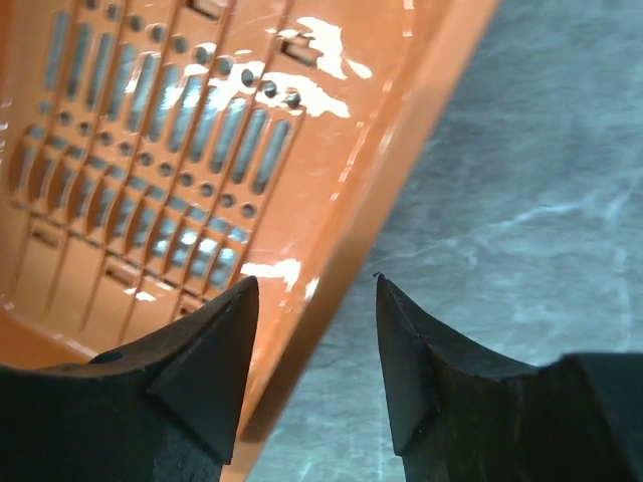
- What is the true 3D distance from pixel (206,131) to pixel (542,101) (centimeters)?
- about 20.9 centimeters
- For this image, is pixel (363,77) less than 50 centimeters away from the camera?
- yes
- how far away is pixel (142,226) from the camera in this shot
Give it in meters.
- about 0.278 meters
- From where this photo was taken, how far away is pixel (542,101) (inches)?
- about 9.3 inches
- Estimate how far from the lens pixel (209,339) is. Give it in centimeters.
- about 9.1 centimeters
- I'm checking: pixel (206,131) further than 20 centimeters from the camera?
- yes
